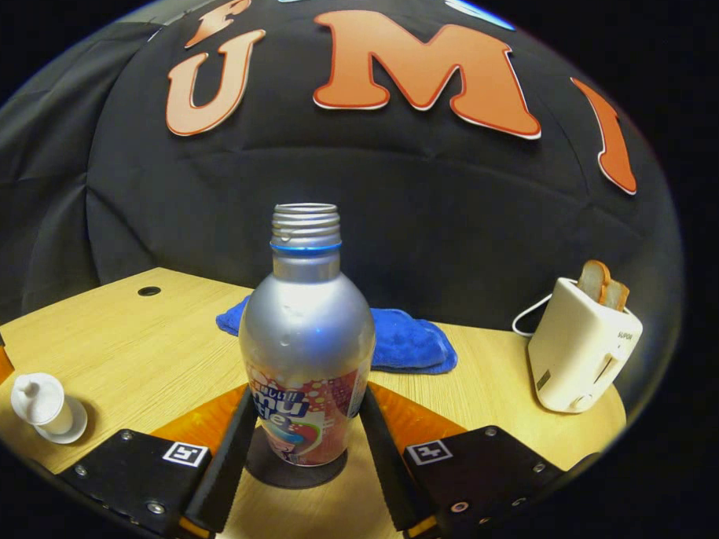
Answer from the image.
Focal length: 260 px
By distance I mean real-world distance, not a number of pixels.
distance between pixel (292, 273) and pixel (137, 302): 388 millimetres
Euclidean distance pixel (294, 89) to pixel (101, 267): 672 millimetres
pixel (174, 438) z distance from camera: 58 millimetres
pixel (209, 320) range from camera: 284 millimetres
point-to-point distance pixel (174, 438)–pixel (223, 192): 383 millimetres
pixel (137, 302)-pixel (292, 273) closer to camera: pixel (292, 273)
